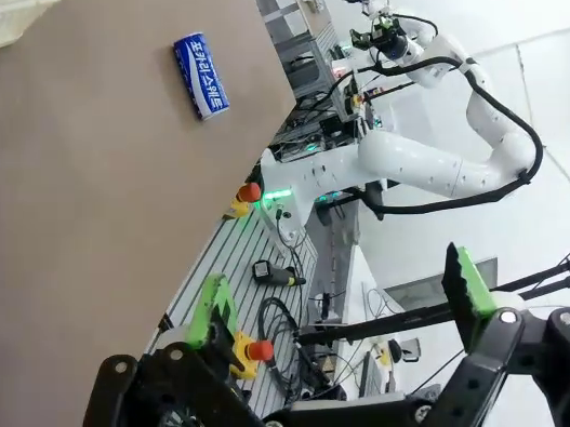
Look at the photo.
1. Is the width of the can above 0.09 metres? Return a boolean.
false
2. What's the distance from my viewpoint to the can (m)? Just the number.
0.575
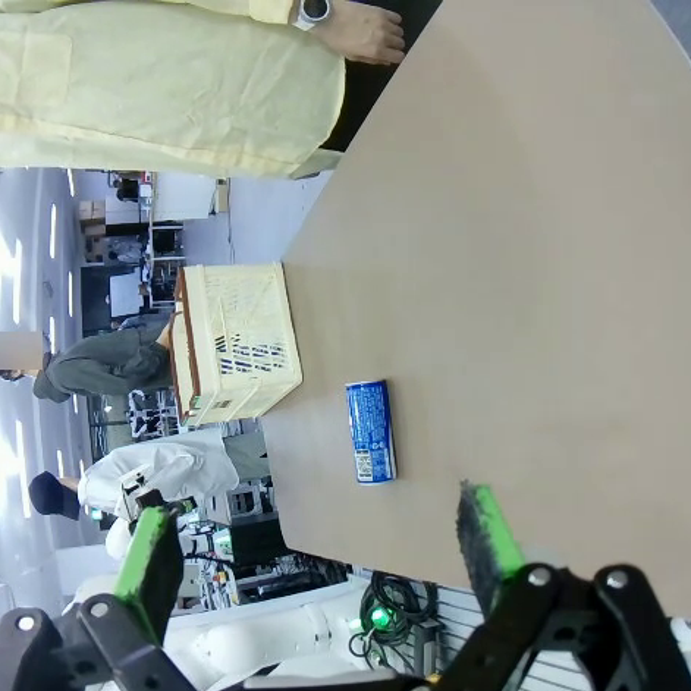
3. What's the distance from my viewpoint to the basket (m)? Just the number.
0.960
